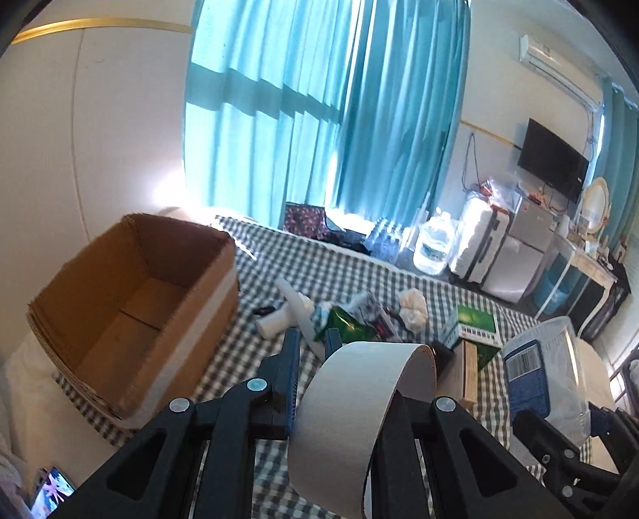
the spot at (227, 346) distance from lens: 34 cm
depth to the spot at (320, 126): 157 cm
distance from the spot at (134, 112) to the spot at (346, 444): 65 cm
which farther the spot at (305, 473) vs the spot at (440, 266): the spot at (440, 266)
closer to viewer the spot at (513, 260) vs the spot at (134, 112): the spot at (134, 112)
